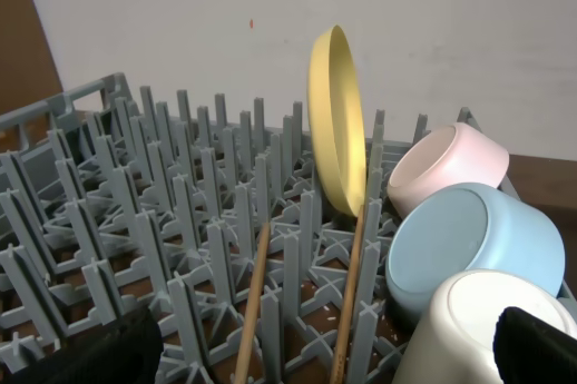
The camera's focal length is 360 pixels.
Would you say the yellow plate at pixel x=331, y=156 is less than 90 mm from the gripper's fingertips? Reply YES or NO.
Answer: NO
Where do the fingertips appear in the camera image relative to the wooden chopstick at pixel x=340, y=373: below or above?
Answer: above
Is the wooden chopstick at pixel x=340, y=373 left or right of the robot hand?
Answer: right
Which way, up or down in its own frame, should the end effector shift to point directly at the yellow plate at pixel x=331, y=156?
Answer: down
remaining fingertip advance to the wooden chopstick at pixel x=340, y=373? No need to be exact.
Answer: 9 cm
